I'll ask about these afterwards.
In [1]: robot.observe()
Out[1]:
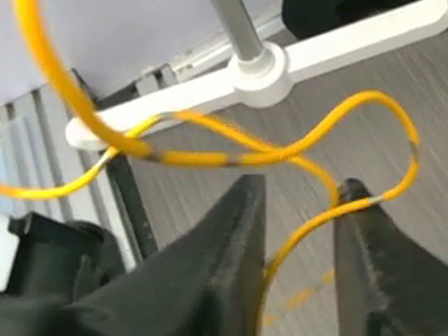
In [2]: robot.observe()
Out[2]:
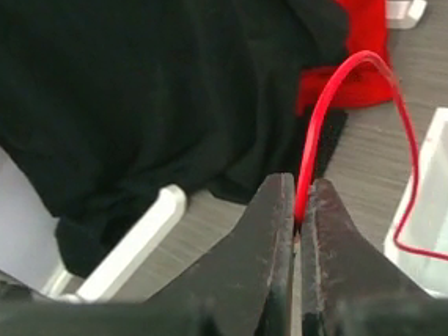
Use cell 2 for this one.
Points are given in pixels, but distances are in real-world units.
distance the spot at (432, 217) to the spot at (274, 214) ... 52.6 centimeters
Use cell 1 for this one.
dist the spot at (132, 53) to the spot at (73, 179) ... 16.6 centimeters
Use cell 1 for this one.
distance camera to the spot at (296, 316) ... 50.1 centimeters
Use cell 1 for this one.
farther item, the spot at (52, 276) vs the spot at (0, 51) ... the spot at (0, 51)
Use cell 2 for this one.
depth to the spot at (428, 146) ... 59.4 centimeters
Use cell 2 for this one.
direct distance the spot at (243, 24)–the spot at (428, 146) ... 19.7 centimeters
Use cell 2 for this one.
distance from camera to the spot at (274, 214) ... 11.6 centimeters
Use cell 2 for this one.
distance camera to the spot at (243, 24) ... 57.9 centimeters
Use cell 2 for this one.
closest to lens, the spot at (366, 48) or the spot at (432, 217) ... the spot at (432, 217)
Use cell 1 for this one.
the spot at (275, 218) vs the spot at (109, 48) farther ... the spot at (109, 48)
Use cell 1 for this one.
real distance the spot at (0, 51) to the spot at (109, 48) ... 10.5 centimeters
